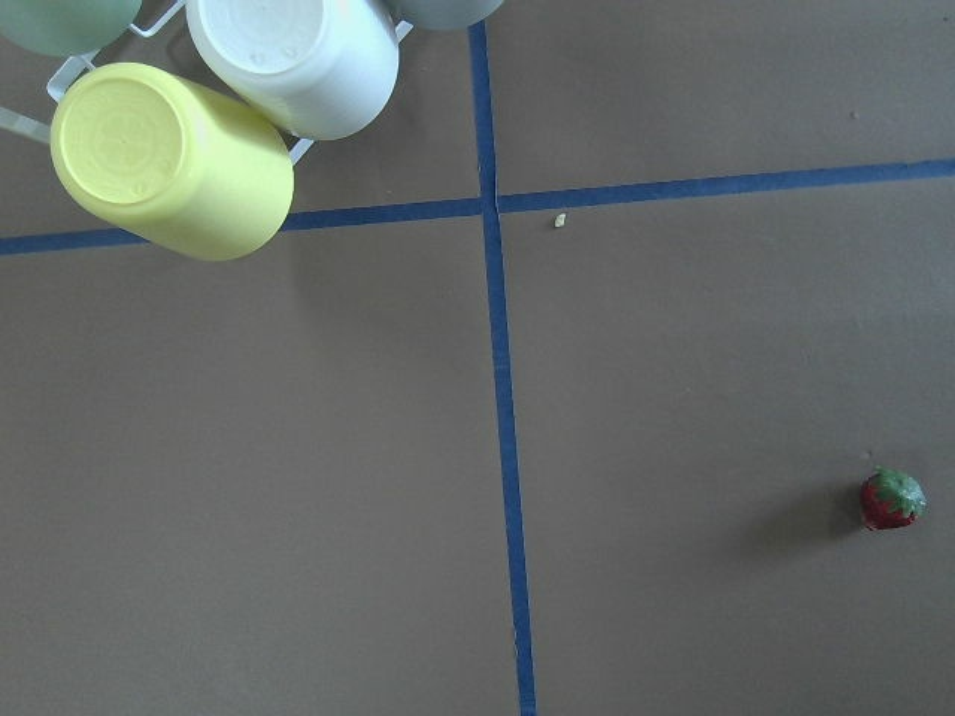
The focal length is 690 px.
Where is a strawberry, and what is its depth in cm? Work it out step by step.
Pixel: (893, 498)
Opposite edges: (893, 470), (893, 528)
Span in the image = 528 - 470 = 58 px
Actual span: about 3.1 cm
Distance from the camera = focal length * actual span / span in the image = 690 * 3.1 / 58 = 36.9 cm
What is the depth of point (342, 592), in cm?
41.4
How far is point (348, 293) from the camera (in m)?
0.401
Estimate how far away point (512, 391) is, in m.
0.402
